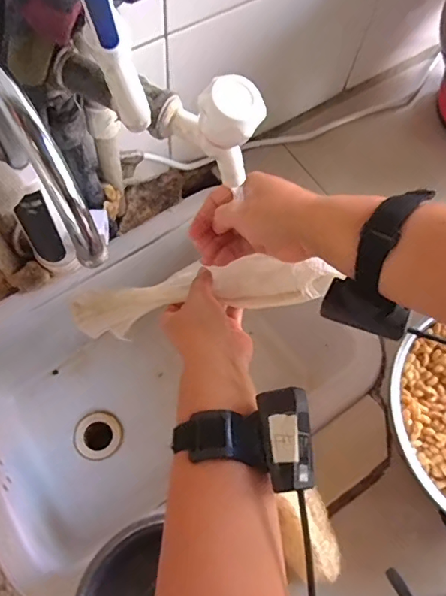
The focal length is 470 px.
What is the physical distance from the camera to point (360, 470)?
535mm

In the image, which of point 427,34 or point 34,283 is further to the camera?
point 427,34

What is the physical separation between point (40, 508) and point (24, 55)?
1.589 ft

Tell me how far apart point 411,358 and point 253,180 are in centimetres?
27.1

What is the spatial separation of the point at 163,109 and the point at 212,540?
292 millimetres

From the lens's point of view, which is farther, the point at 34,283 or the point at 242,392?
the point at 34,283

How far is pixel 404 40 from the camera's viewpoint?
33.05 inches

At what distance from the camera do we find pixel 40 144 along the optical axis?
0.261 metres

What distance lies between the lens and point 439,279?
32.3 centimetres

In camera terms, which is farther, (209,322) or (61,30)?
(209,322)

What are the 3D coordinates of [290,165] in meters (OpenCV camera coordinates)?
(0.100, -0.196, 0.708)

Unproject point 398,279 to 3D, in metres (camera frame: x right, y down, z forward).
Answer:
(0.127, -0.013, 0.346)

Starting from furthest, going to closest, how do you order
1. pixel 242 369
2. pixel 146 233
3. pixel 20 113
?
1. pixel 146 233
2. pixel 242 369
3. pixel 20 113

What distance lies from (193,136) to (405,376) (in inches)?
13.30

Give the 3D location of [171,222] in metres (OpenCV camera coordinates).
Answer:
(-0.069, -0.101, 0.634)

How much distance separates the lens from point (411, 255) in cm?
33.1

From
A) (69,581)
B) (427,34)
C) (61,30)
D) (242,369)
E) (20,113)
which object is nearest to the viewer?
(20,113)

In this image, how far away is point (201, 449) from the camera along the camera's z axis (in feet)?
1.069

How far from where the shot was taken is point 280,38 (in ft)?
2.114

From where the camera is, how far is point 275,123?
2.469ft

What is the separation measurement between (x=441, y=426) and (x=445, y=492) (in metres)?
0.065

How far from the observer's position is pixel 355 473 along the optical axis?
1.747ft

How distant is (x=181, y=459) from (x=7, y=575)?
27.5 cm
